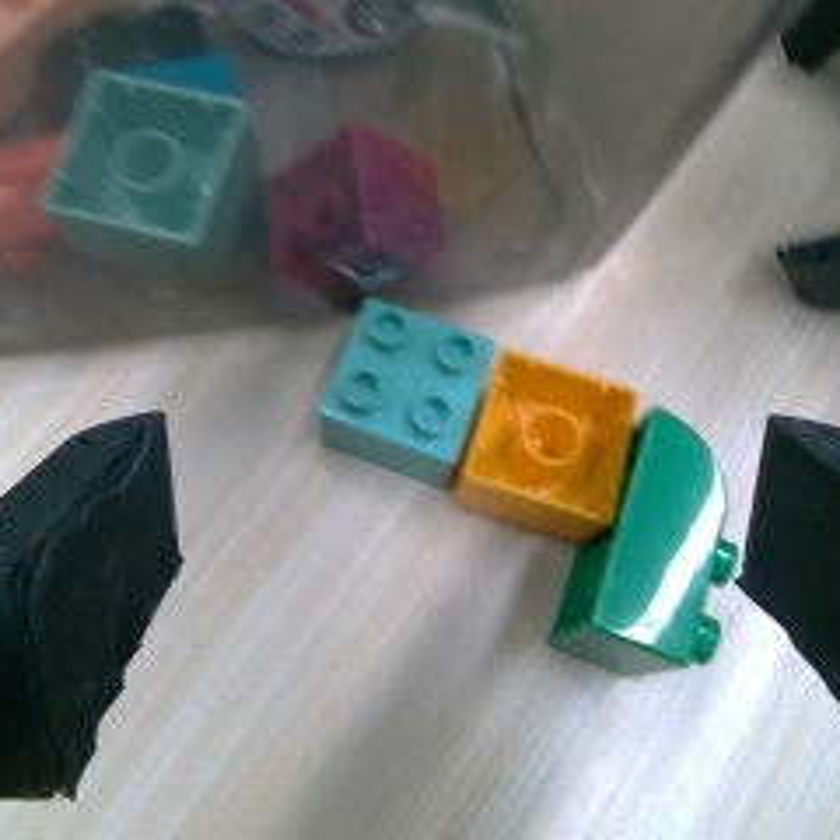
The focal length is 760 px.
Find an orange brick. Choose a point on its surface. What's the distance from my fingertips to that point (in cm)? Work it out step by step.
Where the fingertips would meet: at (459, 470), depth ≈ 11.4 cm
Orange brick: at (551, 435), depth ≈ 16.8 cm
Ahead = object depth - fingertip depth = 16.8 - 11.4 = 5.4 cm
Right of the fingertips ≈ 2.5 cm
Down from the fingertips ≈ -0.4 cm
Total distance = √(ahead² + right² + down²) = √(5.4² + 2.5² + (-0.4)²) = 6.0 cm
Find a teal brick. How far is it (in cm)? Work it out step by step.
Position in the image: (397, 411)
Edges: (379, 462), (431, 320)
Size in pixels = √((431 - 379)² + (462 - 320)²) = 151 px
Physical size ≈ 3.4 cm
Distance from the camera = focal length × physical size / size in pixels = 760 × 3.4 / 151 = 17.1 cm
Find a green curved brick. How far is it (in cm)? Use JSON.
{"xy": [635, 624], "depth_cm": 13.9}
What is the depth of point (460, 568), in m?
0.17
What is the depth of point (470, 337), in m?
0.17
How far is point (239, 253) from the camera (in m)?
0.16
